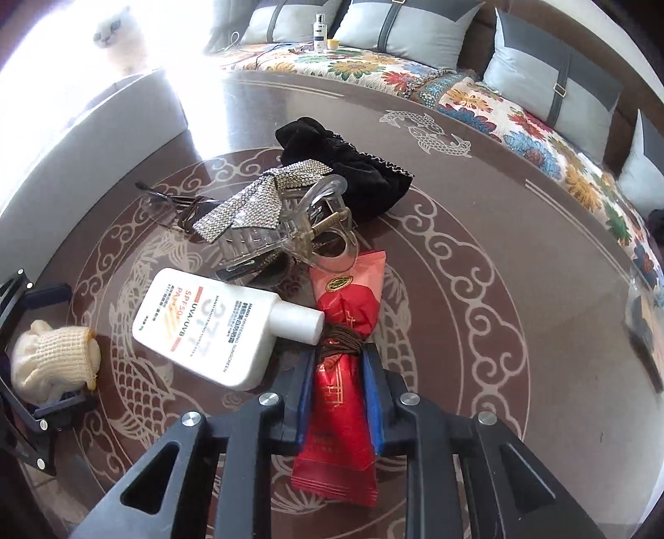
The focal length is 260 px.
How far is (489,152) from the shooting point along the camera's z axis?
239 millimetres

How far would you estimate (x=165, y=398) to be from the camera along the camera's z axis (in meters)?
0.109

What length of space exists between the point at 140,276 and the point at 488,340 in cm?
23.9

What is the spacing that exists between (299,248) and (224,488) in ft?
0.307

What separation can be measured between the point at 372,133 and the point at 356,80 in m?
0.482

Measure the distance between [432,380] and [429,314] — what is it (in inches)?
1.52

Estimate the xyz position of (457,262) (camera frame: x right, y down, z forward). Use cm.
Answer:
(8.4, -0.6, 15.8)

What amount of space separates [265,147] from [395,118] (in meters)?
0.157

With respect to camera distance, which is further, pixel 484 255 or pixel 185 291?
pixel 484 255

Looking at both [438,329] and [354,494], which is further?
[438,329]

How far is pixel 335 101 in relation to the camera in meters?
0.281

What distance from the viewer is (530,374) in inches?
4.60

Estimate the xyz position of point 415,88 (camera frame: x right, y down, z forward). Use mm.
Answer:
(208, -468, 509)

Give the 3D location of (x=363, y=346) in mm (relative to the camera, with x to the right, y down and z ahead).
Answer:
(14, 34, 110)

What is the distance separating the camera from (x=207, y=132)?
0.809 ft

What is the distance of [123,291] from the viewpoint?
142mm

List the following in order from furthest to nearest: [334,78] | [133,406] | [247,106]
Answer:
[334,78] → [247,106] → [133,406]

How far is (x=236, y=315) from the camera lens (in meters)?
0.111

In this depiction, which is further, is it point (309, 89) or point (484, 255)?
point (309, 89)

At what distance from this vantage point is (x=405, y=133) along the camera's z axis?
0.791 feet

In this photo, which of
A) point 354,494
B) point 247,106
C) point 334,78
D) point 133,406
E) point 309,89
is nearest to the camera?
point 354,494

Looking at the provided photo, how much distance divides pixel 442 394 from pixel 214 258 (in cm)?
16.0

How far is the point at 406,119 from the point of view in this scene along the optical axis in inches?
10.28
